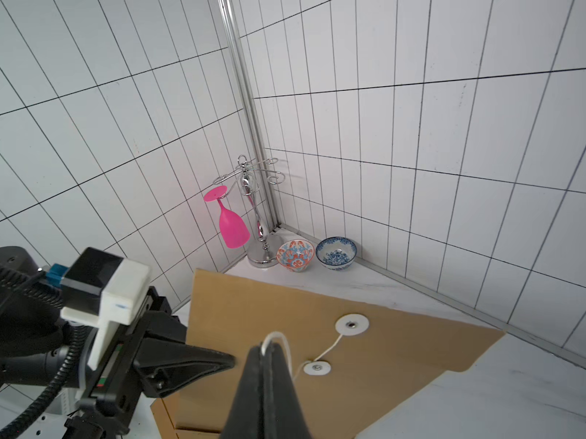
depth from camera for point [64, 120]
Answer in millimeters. I'd estimate 482 millimeters.
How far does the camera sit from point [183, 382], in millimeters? 216 millimeters, roughly.
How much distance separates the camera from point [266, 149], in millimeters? I'd estimate 879 millimeters.
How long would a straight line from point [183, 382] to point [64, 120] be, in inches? It's about 23.3 inches.
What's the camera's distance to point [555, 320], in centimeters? The camera is 51.0 centimeters from point [555, 320].
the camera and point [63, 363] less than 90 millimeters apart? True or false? false
